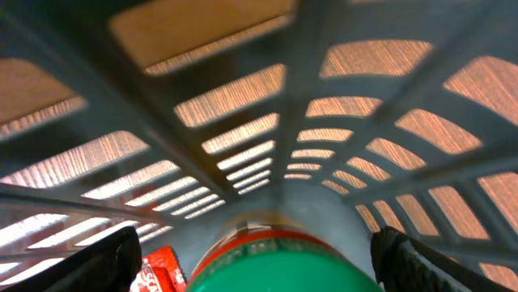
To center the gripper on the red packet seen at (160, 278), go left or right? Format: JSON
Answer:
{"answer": "left"}
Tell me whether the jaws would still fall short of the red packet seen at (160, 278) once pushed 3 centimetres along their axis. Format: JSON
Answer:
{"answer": true}
